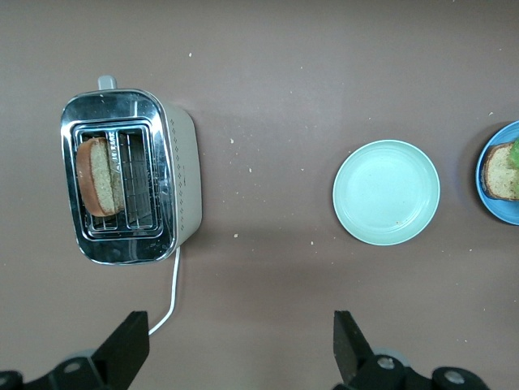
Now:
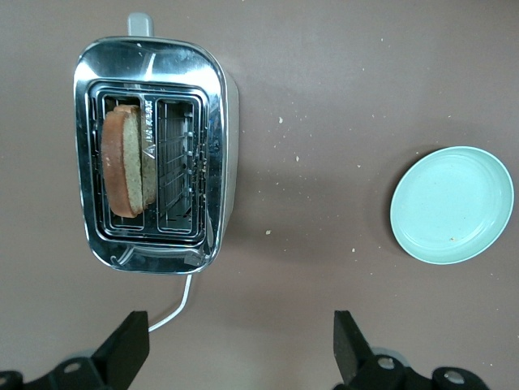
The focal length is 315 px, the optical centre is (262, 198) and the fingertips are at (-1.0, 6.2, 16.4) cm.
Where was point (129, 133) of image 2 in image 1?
[97, 155]
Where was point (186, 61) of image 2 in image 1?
[133, 101]
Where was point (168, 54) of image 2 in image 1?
[121, 98]
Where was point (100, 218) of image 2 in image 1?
[85, 223]
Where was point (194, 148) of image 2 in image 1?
[146, 161]
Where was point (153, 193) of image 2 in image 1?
[123, 200]
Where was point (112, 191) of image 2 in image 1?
[86, 195]
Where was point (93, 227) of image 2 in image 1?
[80, 231]
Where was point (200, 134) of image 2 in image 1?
[150, 151]
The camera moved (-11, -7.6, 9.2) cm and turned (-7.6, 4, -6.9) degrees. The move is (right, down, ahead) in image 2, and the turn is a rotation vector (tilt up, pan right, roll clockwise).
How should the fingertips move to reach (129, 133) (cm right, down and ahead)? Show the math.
Same point in image 1: (97, 155)
Lens distortion: small
Without the rotation = (97, 155) rotated by (7.6, -4, 6.9) degrees = (71, 86)
Parallax in x = 71 - 129 = -58 px
Pixels from centre = 71 - 262 = -191 px
Depth = (focal length * move right - pixels from centre * move ahead) / parallax = (315 * (-11) - (-191) * 9.2) / (-58) = (-3465 - (-1757.2)) / (-58) = -1707.8 / (-58) = 29.4 cm
Right of the camera = (x - centre x) * depth / focal length = (129 - 262) * 29.4 / 315 = -12.4 cm
Down from the camera = (y - centre y) * depth / focal length = (133 - 198) * 29.4 / 315 = -6.1 cm
Offset = (right, down, depth) - fingertips = (-12.4, -6.1, 29.4) - (-1.0, 6.2, 16.4) = (-11.4, -12.3, 13.0) cm
Between the fingers? no
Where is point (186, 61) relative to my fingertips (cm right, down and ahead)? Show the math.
Same point in image 1: (133, 101)
Lens distortion: small
Without the rotation = (133, 101) rotated by (7.6, -4, 6.9) degrees = (115, 31)
Parallax in x = 115 - 186 = -71 px
Pixels from centre = 115 - 262 = -147 px
Depth = (focal length * move right - pixels from centre * move ahead) / parallax = (315 * (-11) - (-147) * 9.2) / (-71) = (-3465 - (-1352.4)) / (-71) = -2112.6 / (-71) = 29.8 cm
Right of the camera = (x - centre x) * depth / focal length = (186 - 262) * 29.8 / 315 = -7.2 cm
Down from the camera = (y - centre y) * depth / focal length = (61 - 198) * 29.8 / 315 = -13.0 cm
Offset = (right, down, depth) - fingertips = (-7.2, -13.0, 29.8) - (-1.0, 6.2, 16.4) = (-6.2, -19.2, 13.4) cm
Between the fingers? no
